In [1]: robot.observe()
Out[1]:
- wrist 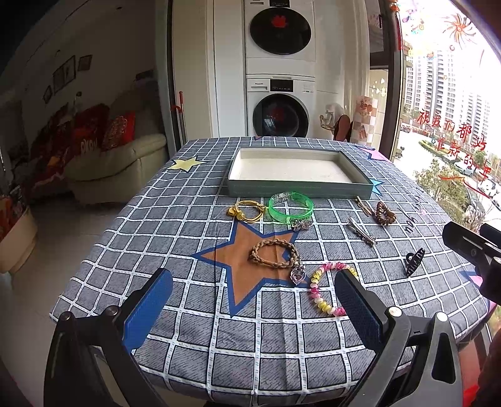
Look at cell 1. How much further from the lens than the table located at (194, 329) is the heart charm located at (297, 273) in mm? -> 52 millimeters
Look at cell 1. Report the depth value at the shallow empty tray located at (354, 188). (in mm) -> 335 millimeters
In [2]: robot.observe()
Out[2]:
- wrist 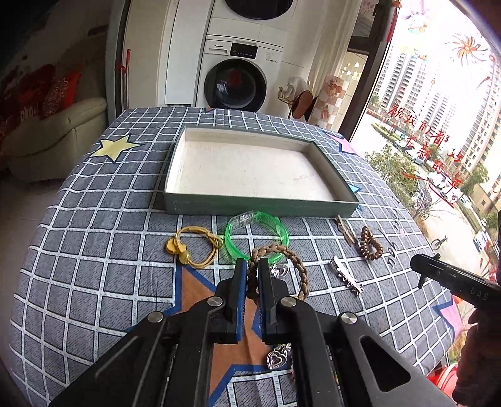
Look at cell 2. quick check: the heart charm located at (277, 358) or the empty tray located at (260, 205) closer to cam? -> The heart charm
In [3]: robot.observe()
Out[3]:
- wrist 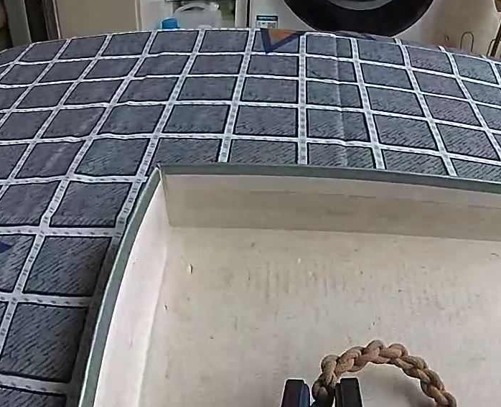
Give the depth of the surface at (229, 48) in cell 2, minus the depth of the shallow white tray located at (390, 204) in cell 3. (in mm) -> 832 millimeters
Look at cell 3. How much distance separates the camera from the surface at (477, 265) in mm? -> 180 millimeters
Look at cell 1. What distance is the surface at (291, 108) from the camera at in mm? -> 1344 millimeters
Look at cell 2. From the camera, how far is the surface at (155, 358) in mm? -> 42 millimeters
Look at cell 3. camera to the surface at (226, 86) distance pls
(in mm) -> 305 millimeters
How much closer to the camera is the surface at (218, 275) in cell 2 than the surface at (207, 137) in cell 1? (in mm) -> 1155 millimeters
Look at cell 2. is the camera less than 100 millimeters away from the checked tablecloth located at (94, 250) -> No
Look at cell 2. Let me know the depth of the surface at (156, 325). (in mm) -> 56 millimeters
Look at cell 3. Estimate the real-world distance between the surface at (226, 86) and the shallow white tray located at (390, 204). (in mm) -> 166 millimeters
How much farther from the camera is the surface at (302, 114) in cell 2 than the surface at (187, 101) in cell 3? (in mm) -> 983 millimeters
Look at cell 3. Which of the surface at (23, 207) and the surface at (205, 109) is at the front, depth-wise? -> The surface at (23, 207)
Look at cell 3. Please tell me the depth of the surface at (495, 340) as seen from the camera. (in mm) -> 151 millimeters
